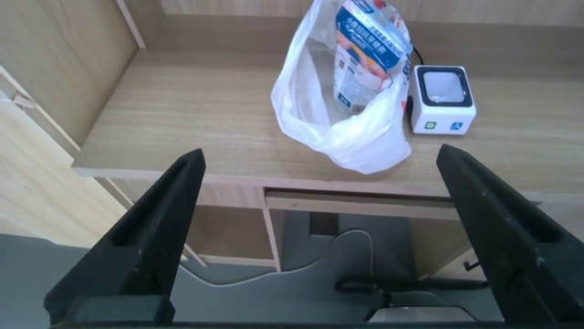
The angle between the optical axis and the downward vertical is 35°.
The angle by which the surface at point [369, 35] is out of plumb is 35°.
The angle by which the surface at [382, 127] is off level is 46°.
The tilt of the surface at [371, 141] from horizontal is 63°.
